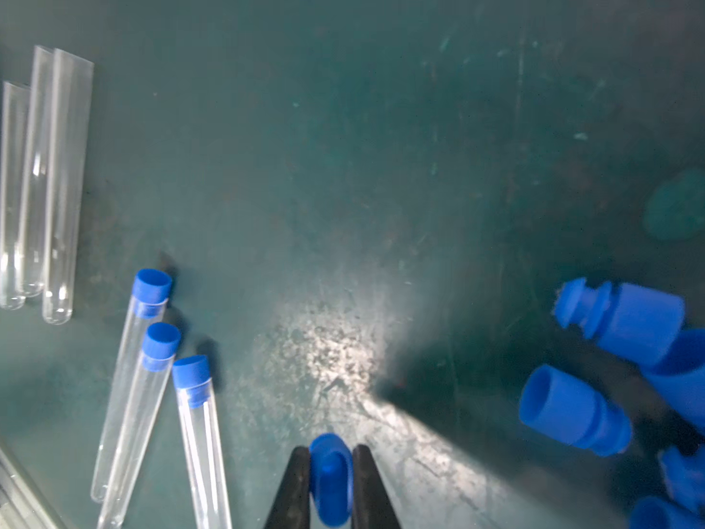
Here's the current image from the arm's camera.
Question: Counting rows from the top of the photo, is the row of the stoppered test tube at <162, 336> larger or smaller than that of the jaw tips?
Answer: smaller

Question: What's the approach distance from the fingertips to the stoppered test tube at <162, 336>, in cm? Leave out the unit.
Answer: 7

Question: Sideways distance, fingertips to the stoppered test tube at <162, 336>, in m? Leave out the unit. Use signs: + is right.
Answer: -0.08

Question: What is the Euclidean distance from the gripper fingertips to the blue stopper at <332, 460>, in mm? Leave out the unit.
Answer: 11

